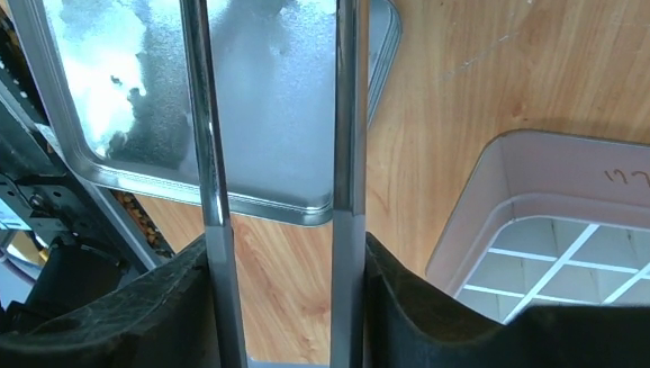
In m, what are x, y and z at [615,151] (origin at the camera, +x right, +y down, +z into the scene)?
(0.157, -0.018, 0.263)

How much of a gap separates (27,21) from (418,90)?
0.205m

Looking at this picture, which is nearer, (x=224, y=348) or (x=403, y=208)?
(x=224, y=348)

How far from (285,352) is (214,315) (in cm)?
50.3

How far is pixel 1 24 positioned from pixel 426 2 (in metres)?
0.236

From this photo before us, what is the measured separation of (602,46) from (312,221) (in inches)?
7.95

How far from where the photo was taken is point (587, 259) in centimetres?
27.0

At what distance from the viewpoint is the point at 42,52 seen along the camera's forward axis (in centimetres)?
25.7

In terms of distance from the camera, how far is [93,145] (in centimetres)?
31.8

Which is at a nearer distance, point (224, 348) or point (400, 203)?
point (224, 348)

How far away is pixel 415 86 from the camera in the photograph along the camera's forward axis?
0.830 ft

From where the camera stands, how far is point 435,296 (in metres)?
0.089

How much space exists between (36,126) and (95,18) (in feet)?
0.381

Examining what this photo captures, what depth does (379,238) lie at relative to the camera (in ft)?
1.204

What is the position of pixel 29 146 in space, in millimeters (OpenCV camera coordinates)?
(-207, -26, 331)

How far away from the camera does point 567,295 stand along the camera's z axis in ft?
0.994

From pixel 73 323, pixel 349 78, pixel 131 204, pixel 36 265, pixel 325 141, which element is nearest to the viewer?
pixel 73 323

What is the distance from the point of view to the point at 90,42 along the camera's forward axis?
0.251 meters

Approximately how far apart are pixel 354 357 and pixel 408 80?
17.5 centimetres

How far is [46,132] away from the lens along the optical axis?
31.5 cm

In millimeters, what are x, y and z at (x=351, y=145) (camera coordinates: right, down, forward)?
(5, -8, 97)

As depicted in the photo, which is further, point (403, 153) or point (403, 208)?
point (403, 208)

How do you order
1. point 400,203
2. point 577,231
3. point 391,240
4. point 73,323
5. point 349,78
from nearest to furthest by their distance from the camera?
1. point 73,323
2. point 349,78
3. point 577,231
4. point 400,203
5. point 391,240
